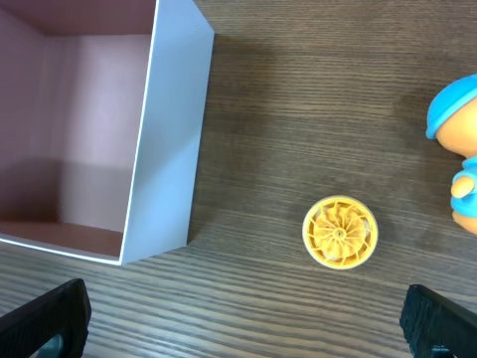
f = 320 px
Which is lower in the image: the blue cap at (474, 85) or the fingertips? the fingertips
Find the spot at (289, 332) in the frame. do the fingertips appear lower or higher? higher
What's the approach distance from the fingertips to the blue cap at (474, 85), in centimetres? 13.0 centimetres
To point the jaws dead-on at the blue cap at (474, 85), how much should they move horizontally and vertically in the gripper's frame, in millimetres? 135 millimetres right and 42 millimetres up
